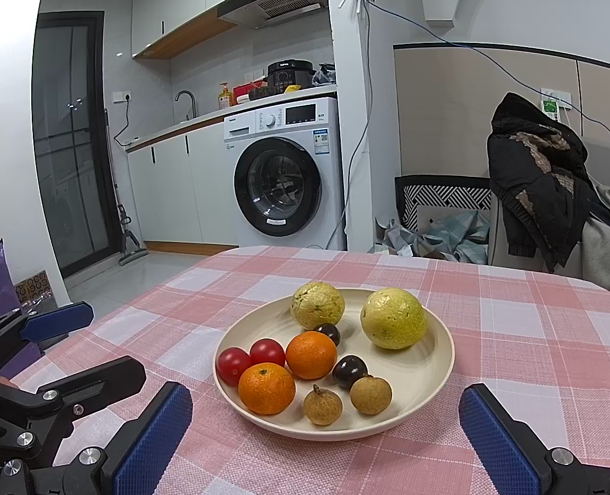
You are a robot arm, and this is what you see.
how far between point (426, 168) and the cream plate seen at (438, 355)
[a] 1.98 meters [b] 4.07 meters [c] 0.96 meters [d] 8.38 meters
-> a
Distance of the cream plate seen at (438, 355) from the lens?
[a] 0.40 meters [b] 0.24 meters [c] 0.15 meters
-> b
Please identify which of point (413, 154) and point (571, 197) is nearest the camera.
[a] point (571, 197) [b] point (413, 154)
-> a
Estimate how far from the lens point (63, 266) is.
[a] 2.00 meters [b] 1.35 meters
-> a
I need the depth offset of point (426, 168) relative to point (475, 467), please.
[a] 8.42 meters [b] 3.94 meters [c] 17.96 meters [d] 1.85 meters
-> d
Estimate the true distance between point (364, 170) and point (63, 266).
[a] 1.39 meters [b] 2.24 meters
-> b
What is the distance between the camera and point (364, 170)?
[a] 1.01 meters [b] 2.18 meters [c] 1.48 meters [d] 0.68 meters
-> c
